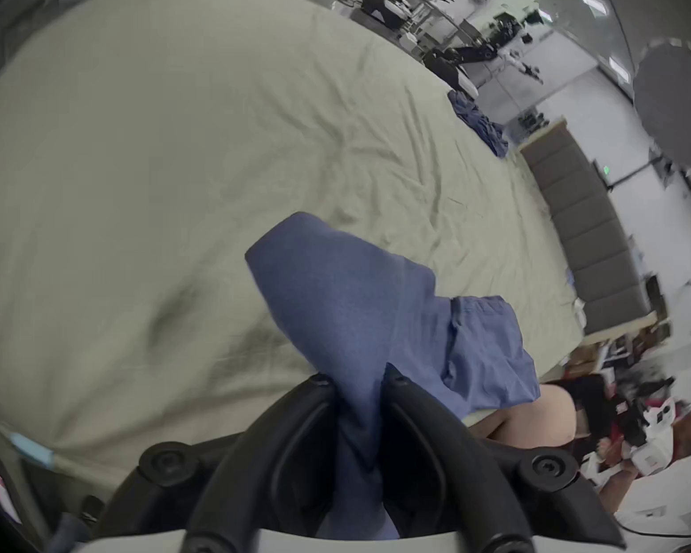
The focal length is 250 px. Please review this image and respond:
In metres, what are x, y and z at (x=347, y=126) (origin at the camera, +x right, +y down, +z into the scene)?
(0.001, -0.240, 0.356)

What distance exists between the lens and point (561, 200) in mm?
923

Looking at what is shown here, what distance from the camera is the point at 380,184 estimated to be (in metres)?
0.35

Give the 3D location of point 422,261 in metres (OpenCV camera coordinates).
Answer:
(0.110, -0.020, 0.346)

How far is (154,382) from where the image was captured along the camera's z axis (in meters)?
0.15

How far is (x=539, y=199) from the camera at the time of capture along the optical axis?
962 millimetres

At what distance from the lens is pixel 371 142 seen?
374mm

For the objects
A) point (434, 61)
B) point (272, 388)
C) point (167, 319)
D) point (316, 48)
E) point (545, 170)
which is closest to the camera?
point (167, 319)

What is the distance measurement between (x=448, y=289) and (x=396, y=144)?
276 millimetres

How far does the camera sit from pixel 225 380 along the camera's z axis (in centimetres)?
18.6

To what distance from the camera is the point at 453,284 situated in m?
0.37

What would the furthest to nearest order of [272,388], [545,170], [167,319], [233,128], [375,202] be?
[545,170] → [375,202] → [233,128] → [272,388] → [167,319]

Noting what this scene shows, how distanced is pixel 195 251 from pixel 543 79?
3.56m

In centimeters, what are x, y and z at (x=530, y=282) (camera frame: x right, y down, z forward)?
(50.6, 2.7, 57.2)

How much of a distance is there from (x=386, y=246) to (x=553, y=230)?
3.817 feet

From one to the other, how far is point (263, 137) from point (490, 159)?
0.81 metres

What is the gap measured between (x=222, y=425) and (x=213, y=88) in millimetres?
389

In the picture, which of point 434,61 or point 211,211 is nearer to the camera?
point 211,211

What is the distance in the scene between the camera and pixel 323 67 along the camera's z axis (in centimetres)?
38.7

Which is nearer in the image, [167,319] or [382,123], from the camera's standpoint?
[167,319]

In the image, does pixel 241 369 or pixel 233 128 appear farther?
pixel 233 128

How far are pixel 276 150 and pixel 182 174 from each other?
0.12m

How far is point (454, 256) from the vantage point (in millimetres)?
395
